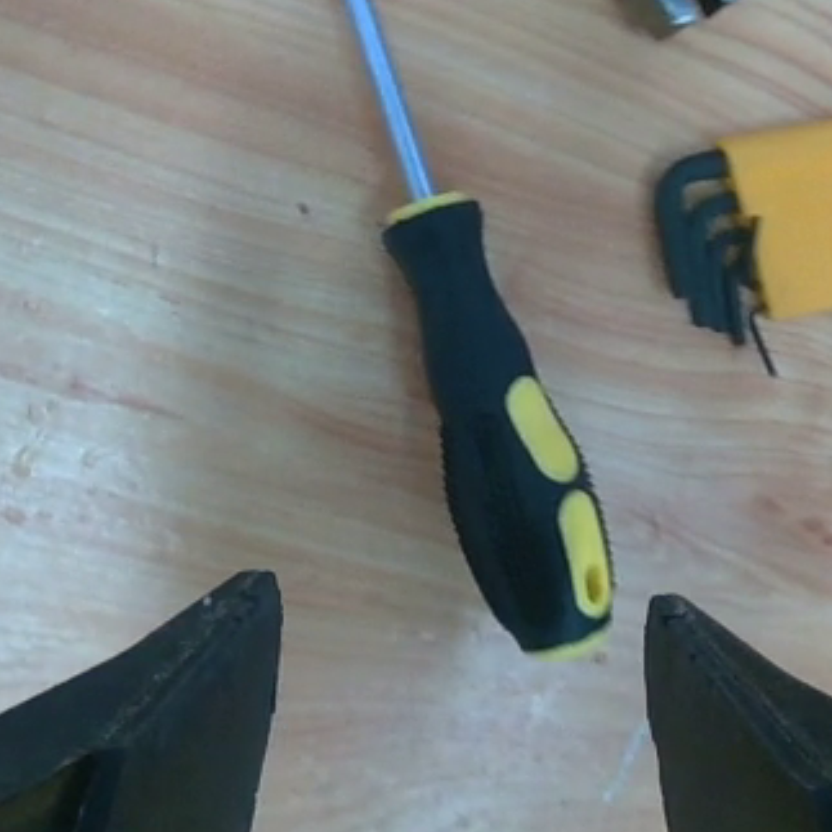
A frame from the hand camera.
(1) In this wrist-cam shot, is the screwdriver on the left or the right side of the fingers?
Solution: Right.
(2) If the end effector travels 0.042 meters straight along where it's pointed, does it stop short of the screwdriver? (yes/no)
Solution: No.
